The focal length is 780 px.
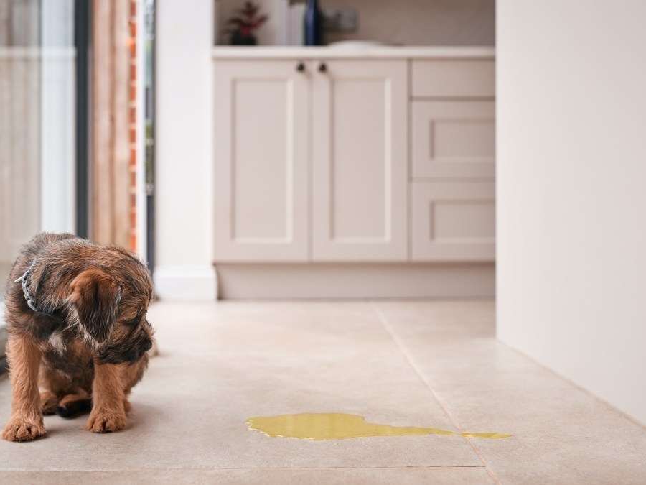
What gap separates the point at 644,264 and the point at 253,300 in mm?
2493

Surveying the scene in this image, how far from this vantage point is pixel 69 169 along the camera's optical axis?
2.99 metres

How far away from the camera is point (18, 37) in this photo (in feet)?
7.86

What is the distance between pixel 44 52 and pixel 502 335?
1807 mm

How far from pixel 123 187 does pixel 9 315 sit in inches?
89.4

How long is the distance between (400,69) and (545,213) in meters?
1.76

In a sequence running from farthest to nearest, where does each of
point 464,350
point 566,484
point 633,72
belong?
point 464,350
point 633,72
point 566,484

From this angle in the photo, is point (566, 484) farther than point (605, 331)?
No

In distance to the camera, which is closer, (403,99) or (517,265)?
(517,265)

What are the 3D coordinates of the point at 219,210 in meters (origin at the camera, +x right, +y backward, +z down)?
(-0.48, -3.63, -0.15)

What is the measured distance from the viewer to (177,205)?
3.83m

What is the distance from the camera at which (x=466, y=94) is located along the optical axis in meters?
3.63

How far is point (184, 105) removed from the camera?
3797 millimetres

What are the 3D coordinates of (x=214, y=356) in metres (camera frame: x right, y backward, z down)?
(-0.31, -2.23, 0.32)

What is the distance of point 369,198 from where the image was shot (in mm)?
3649

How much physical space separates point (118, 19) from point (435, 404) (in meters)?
2.56

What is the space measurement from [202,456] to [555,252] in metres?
1.10

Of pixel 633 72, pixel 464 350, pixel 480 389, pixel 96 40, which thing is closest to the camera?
pixel 633 72

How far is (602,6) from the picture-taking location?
1.64m

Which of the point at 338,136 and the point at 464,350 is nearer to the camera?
the point at 464,350

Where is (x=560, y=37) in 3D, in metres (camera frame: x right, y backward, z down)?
(0.59, -1.91, -0.51)

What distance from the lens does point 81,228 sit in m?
3.03

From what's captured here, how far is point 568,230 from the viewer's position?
1.87 metres
